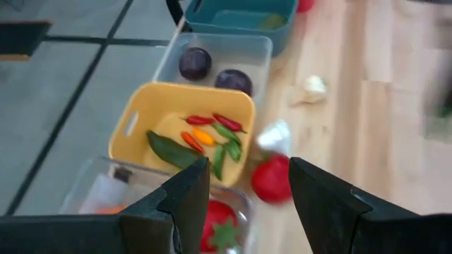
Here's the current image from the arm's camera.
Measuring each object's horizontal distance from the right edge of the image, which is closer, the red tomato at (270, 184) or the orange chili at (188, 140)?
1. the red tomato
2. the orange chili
1.
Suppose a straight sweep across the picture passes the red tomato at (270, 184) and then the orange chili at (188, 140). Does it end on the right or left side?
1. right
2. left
2.
